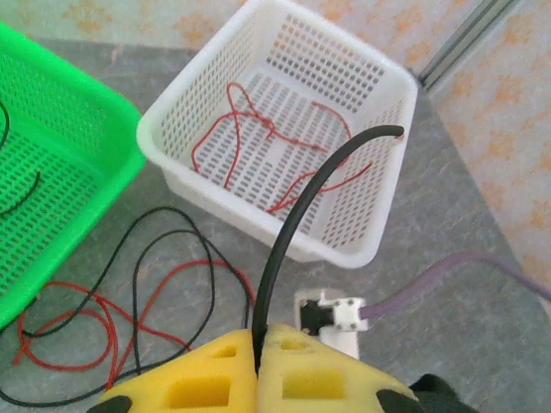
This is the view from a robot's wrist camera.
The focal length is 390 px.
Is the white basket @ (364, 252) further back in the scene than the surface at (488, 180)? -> No.
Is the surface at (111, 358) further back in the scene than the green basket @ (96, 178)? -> No.
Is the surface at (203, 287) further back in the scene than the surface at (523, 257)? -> No.
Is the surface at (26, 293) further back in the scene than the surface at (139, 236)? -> No.
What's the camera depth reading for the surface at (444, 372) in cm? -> 47.7 cm or so.
